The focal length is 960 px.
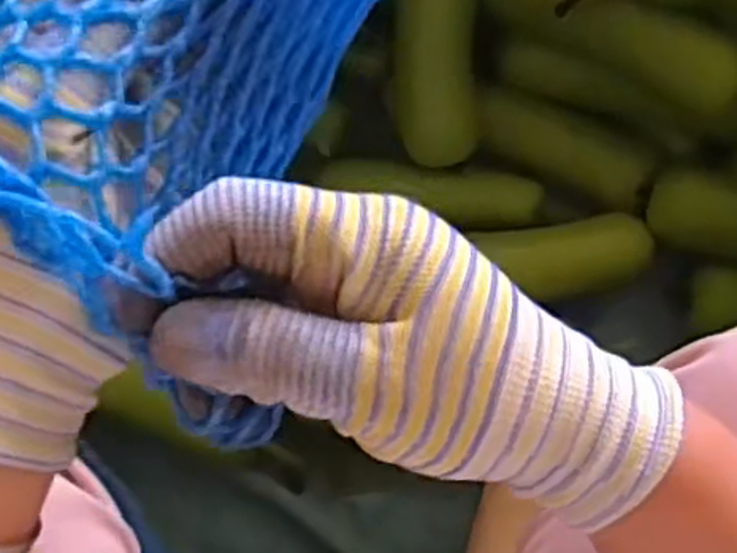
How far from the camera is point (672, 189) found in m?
0.723

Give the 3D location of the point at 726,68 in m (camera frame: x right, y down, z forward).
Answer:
(0.246, -0.142, 0.645)

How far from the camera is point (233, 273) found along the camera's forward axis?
0.244 meters

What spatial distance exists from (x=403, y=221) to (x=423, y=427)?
53mm

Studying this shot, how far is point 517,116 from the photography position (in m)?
0.755

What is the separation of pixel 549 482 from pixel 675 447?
0.116 feet

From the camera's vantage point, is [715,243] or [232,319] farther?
[715,243]

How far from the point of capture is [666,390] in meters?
0.267

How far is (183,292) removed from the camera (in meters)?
0.242

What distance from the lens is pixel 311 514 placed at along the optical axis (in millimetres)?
728

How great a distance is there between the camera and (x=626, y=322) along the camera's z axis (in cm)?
79.3

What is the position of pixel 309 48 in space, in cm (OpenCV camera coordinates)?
(-1.6, -6.6, 28.0)

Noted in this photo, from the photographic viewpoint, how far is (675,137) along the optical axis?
757 mm

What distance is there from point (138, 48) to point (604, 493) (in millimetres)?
170

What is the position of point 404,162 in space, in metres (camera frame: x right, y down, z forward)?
(0.031, -0.091, 0.773)

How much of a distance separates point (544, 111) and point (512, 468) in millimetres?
546

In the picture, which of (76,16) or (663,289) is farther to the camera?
(663,289)

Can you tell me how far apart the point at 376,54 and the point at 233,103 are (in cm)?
50.1

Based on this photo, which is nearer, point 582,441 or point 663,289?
point 582,441

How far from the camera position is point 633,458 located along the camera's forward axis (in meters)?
0.252

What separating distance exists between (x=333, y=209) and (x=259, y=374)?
4.5 cm
